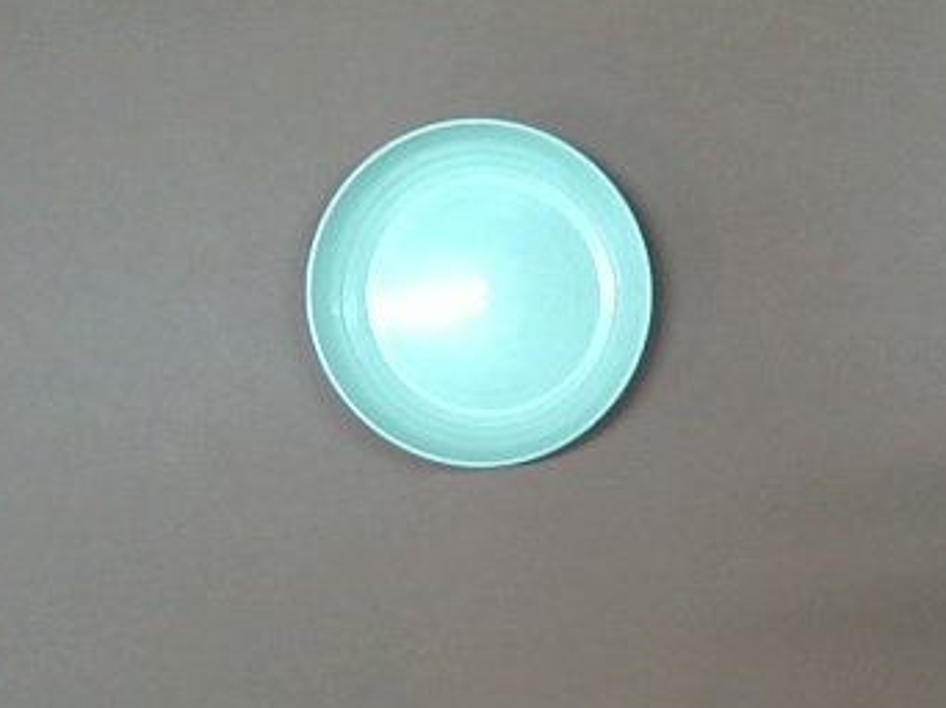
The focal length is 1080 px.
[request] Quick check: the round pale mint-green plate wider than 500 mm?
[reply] No.
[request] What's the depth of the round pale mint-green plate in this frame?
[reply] 636 mm.
